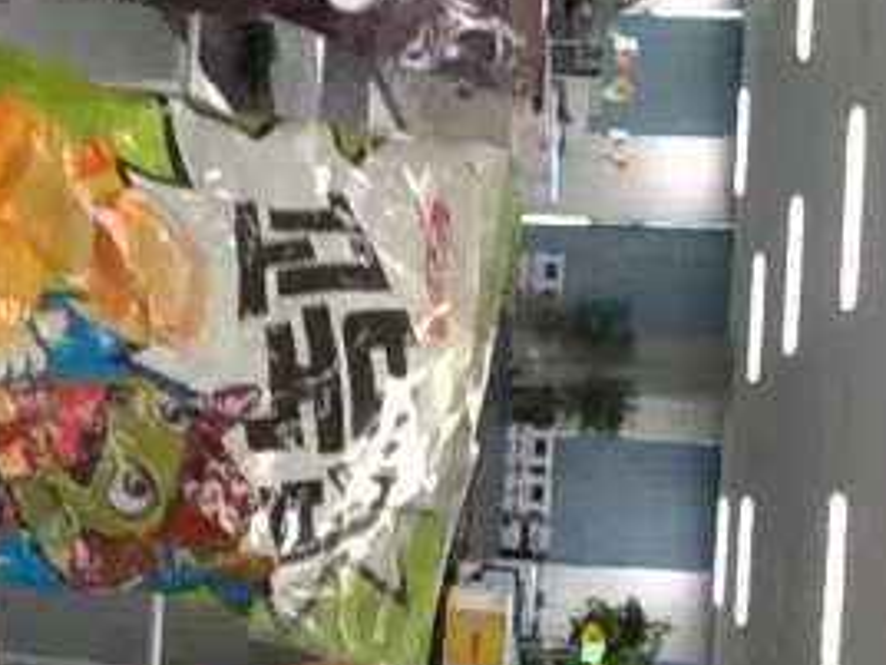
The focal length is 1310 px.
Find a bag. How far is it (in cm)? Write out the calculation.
Pixel: (130, 339)
Endpoints: (45, 587), (108, 91)
Apparent size = √((108 − 45)² + (587 − 91)²) = 500 px
Physical size ≈ 13.6 cm
Depth = focal length × physical size / apparent size = 1310 × 13.6 / 500 = 35.6 cm
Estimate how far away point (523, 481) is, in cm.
775.6
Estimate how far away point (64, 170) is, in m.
0.339
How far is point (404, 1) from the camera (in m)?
0.393
